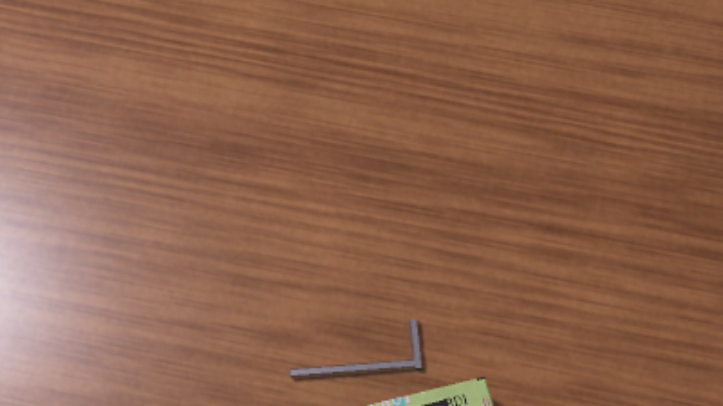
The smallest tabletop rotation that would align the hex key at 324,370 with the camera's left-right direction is 5°.
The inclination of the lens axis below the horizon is 67°.
